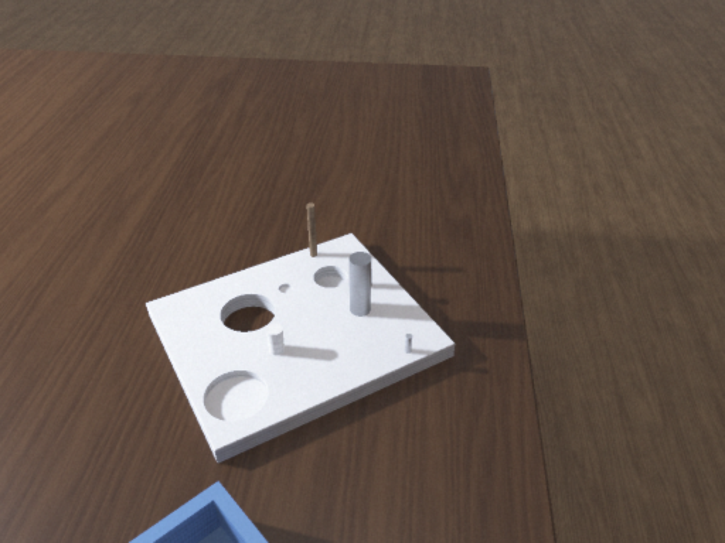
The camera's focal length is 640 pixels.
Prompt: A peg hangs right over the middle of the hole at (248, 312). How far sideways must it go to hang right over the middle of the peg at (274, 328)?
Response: Approximately 0.05 m.

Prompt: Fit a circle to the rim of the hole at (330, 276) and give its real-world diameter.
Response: Approximately 0.03 m.

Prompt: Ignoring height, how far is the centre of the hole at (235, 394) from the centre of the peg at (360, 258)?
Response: Approximately 0.12 m.

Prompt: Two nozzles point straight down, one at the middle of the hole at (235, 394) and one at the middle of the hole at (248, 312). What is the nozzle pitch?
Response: Approximately 0.08 m.

